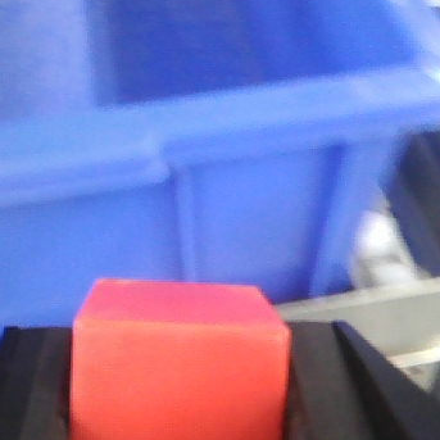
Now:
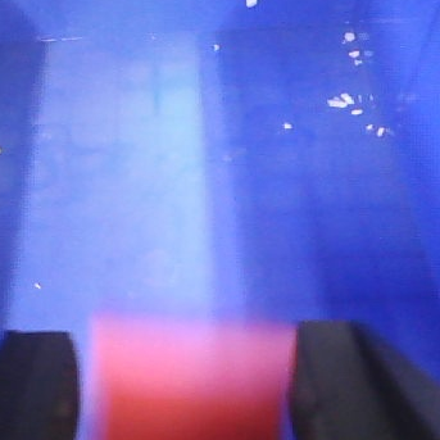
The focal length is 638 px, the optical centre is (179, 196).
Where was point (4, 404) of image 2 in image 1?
on the gripper
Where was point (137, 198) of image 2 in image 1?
[32, 36]
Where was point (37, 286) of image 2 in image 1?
out of view
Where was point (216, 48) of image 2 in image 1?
out of view
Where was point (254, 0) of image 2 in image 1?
out of view
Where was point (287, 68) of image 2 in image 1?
out of view
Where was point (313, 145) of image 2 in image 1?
out of view
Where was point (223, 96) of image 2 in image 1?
out of view
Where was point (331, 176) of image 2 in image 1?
[182, 8]
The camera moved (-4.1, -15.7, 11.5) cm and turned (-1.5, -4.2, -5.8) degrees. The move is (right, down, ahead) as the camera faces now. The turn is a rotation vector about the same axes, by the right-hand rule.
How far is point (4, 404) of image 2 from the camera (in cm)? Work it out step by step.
In image 1: it moves with the camera, so can't triangulate
Depth ≈ 8.7 cm
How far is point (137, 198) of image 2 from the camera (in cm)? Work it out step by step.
In image 1: (32, 36)
Lens distortion: small
Corrected for the turn = (32, 36) rotated by (1.5, 4.2, 5.8) degrees = (97, 9)
Shift in y = 9 - 198 = -189 px
Pixels from centre = 9 - 196 = -187 px
Depth = (focal length · move down - pixels from centre · move ahead) / shift = (638 · (-15.7) - (-187) · 11.5) / (-189) = (-10016.6 - (-2150.5)) / (-189) = -7866.1 / (-189) = 41.6 cm
